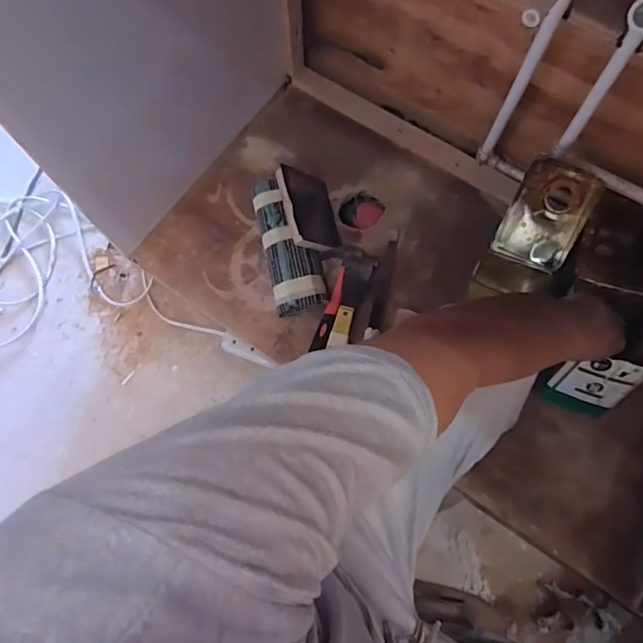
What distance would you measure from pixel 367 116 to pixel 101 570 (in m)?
0.94

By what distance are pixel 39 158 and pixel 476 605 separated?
2.968 ft

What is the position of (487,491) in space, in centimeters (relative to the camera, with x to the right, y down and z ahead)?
(26.0, 26.7, 71.7)

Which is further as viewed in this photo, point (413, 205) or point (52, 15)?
point (413, 205)

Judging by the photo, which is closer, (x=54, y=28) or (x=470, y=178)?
(x=54, y=28)

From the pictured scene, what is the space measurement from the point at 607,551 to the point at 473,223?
0.58 meters

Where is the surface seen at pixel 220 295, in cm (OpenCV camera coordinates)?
(-17.8, -4.5, 80.7)

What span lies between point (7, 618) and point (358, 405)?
0.15m

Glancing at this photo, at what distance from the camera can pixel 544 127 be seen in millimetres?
787

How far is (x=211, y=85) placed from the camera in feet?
2.48

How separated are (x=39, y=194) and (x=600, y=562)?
4.013 ft

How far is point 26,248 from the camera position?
36.29 inches

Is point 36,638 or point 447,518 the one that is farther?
point 447,518

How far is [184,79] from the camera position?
0.71m

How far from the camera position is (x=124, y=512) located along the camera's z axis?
146 mm

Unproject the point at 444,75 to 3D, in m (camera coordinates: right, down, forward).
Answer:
(0.223, -0.445, 0.829)

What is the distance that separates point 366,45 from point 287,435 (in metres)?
0.88

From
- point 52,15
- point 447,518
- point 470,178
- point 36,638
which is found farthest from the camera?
point 470,178

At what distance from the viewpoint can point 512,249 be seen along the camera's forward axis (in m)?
0.81

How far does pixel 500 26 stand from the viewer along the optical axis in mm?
718

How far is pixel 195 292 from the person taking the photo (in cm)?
81.4

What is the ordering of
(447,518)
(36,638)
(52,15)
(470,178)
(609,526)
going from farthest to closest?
(470,178), (447,518), (609,526), (52,15), (36,638)

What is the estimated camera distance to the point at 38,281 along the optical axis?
0.89 metres
